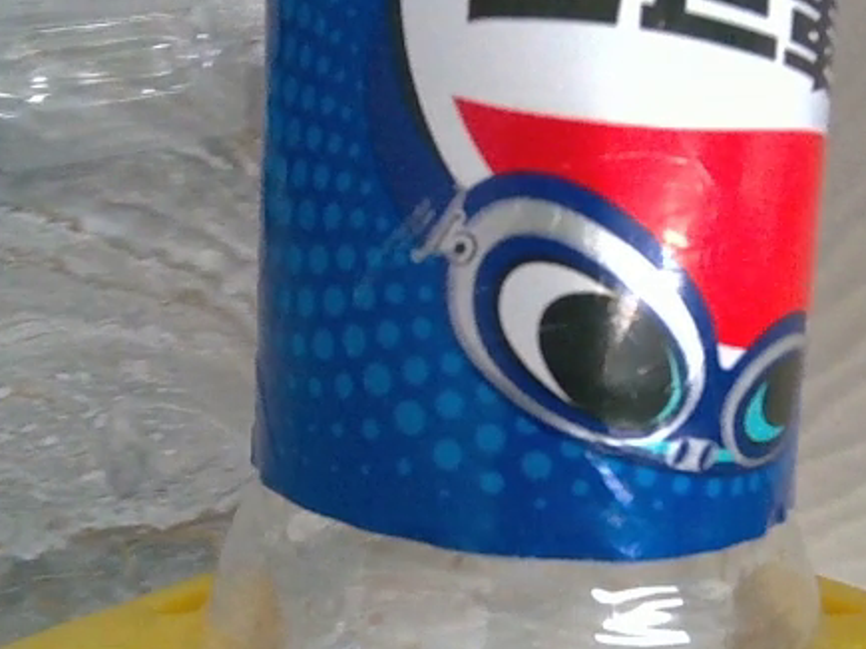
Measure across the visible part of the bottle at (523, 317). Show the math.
True span ≈ 4.7 cm
Endpoints: (260, 313), (804, 323)
Span in the image = √((804 - 260)² + (323 - 313)²) = 544 px
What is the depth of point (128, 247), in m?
0.288
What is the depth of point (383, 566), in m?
0.061
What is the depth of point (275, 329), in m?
0.069
